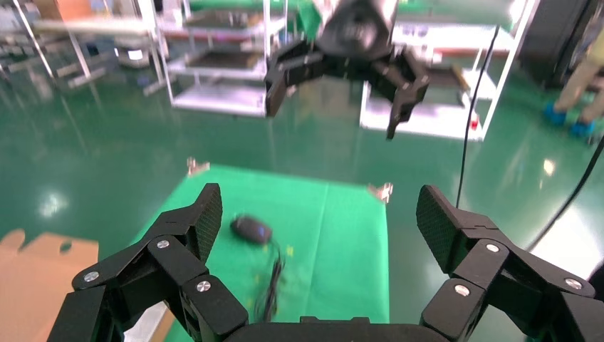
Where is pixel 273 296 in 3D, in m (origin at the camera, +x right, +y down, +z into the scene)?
(-0.056, 0.236, 0.600)

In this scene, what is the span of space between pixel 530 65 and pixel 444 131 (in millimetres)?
1806

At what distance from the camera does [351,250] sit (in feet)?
2.30

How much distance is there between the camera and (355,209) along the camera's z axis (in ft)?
2.64

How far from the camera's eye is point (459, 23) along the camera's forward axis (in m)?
2.15

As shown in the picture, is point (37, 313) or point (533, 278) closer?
point (533, 278)

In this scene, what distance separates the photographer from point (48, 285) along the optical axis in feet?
1.94

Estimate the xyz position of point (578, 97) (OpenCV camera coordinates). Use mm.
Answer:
(2009, -564, 2237)

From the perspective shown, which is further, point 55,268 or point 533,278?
point 55,268

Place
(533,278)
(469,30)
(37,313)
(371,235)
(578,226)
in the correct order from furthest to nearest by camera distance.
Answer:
(469,30), (578,226), (371,235), (37,313), (533,278)

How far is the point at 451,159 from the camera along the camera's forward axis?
210.7 cm

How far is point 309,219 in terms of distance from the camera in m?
0.77

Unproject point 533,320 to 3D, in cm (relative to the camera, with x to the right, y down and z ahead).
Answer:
(7.3, 4.6, 9.7)

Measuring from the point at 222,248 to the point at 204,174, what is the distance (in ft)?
0.92

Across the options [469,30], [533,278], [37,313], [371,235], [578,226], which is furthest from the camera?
[469,30]

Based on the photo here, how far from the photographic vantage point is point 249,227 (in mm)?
706

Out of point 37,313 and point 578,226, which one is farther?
point 578,226

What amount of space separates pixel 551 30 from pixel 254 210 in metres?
3.64

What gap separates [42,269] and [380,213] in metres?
0.75

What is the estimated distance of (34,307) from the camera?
1.820 feet

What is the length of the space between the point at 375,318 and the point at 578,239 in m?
1.47

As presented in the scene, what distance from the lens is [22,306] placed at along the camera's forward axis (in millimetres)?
556

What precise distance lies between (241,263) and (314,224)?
19.9cm
